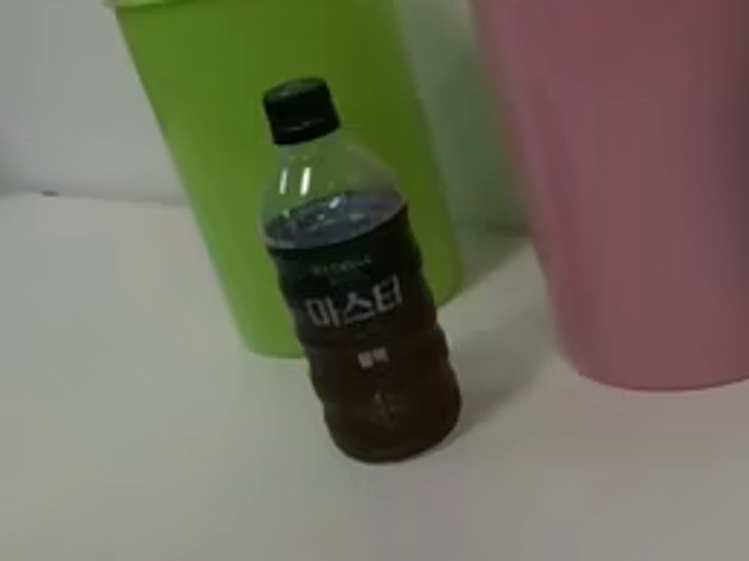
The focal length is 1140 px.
[request] Tell me how far into the scene the pink bin at (655, 88) sits, measured from the camera.
[reply] It's 482 millimeters away.
[request] Is the width of the bottle above 40 millimeters?
[reply] Yes
[request] To pick up the ridged matt black cap, how wide is it across?
[reply] I'd put it at 28 millimeters.
[request] Length of the bottle (longest side)?
[reply] Roughly 182 millimeters at its longest.
[request] Say how far the bottle at (342, 241) is from the lime green bin at (206, 47).
[reply] About 161 millimeters apart.
[request] depth of the ridged matt black cap
[reply] The depth is 493 millimeters.
